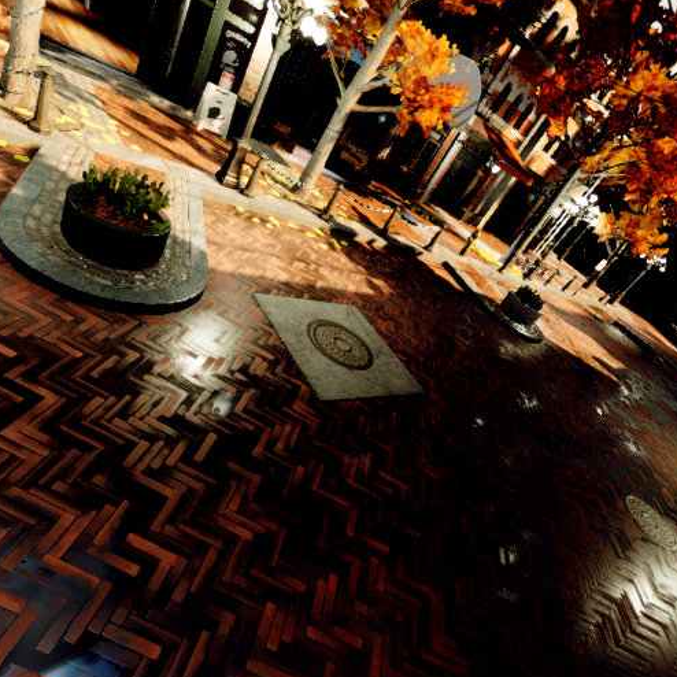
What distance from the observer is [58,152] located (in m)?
6.27

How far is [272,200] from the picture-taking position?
9.33 metres

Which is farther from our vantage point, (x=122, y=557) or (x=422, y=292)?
(x=422, y=292)

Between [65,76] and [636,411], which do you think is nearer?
[65,76]

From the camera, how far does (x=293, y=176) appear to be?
11805 mm

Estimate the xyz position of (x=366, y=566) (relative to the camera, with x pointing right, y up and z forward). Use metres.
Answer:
(0.24, -1.92, 3.60)

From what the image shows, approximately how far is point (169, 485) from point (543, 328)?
12594 mm

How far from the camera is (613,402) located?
10.9 metres

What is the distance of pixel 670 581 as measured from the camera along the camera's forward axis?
5739mm

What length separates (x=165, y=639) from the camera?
254 centimetres

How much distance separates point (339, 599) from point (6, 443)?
2612 millimetres

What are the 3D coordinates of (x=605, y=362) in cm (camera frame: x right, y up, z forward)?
(853, -79, 1386)

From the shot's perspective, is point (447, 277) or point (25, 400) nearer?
point (25, 400)

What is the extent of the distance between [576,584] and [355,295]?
535 centimetres

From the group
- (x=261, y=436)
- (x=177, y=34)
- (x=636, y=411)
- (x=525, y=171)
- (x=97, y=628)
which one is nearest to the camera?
(x=97, y=628)

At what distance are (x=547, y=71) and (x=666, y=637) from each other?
65.9 ft

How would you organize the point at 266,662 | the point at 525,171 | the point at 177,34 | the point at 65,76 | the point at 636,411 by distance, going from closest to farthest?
the point at 266,662 < the point at 65,76 < the point at 177,34 < the point at 636,411 < the point at 525,171

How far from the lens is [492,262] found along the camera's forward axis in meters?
16.9

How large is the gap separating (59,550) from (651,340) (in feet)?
91.9

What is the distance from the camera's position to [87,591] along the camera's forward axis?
2544mm

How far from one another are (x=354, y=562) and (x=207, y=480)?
1.39m

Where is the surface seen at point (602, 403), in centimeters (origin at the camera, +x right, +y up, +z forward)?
(636, -158, 1039)

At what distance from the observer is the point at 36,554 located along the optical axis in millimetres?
2568
